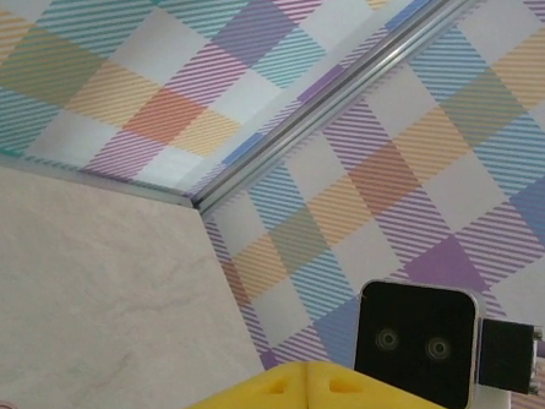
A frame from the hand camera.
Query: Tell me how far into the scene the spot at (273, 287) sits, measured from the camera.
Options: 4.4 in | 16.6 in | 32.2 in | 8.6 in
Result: 32.2 in
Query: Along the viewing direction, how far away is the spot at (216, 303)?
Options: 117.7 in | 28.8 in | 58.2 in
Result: 28.8 in
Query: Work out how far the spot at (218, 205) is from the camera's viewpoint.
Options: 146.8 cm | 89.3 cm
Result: 89.3 cm
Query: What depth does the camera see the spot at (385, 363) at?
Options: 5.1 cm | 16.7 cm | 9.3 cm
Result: 16.7 cm
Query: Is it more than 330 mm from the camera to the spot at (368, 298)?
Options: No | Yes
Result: No
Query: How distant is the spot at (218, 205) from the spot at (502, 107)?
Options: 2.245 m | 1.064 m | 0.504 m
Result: 0.504 m
